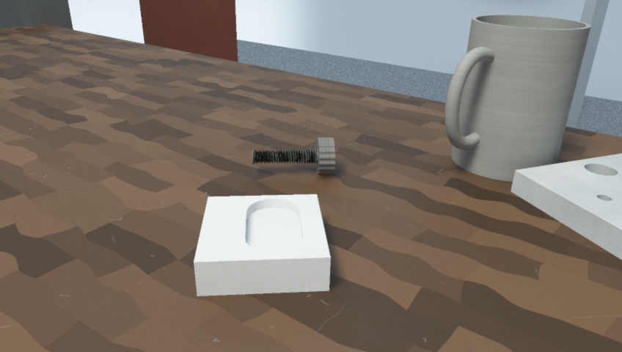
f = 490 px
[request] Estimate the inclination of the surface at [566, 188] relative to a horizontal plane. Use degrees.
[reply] about 0 degrees
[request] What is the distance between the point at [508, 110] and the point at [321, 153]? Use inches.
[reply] about 6 in
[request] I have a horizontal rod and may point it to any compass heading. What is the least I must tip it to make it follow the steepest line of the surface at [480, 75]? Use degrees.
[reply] about 90 degrees
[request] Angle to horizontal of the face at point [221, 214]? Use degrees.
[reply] about 0 degrees
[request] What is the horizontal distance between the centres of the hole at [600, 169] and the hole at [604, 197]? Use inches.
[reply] about 2 in
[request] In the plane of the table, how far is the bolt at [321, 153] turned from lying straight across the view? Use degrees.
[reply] about 4 degrees
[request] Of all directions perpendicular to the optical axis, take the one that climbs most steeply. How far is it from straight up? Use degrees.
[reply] about 25 degrees
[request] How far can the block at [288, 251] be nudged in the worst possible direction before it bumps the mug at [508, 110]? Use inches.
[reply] about 5 in
